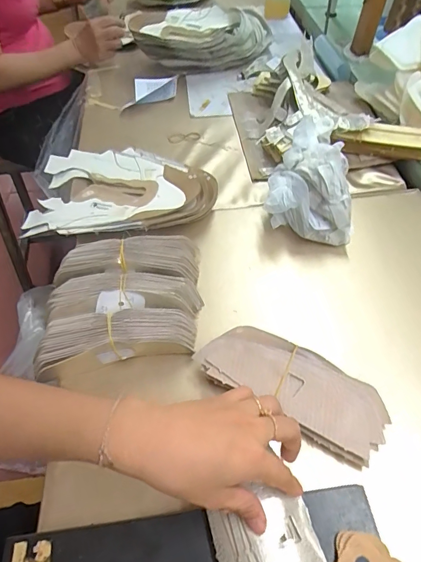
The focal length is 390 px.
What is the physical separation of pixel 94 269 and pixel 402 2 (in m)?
0.90

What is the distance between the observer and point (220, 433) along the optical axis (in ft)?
0.90

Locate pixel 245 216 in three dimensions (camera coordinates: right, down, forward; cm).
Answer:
(5.2, -9.6, 58.3)

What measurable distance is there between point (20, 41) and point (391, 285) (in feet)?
3.12

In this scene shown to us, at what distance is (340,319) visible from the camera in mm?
480

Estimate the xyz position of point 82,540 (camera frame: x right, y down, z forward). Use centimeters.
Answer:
(-10.6, 21.3, 31.9)

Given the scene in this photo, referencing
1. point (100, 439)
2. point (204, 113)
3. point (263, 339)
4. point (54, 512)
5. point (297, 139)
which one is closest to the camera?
point (100, 439)

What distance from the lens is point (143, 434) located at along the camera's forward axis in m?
0.27

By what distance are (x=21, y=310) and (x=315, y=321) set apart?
0.91m

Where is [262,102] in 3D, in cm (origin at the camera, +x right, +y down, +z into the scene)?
(10.5, -36.0, 79.1)

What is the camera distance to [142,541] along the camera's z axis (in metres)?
0.32

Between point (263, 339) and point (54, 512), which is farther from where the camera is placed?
point (263, 339)

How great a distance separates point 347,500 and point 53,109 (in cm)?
107.7

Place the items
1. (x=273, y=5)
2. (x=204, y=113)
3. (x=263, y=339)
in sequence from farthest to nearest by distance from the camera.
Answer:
(x=273, y=5)
(x=204, y=113)
(x=263, y=339)

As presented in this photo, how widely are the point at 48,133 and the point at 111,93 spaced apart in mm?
180

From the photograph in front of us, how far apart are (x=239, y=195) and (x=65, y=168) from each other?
0.997 feet

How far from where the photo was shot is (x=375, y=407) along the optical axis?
38.8 cm

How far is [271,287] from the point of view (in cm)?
50.7

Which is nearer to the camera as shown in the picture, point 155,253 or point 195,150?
point 155,253

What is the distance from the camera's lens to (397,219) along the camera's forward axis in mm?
566

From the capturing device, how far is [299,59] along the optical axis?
717 mm

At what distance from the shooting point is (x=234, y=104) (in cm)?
77.3

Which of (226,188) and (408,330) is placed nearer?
(408,330)
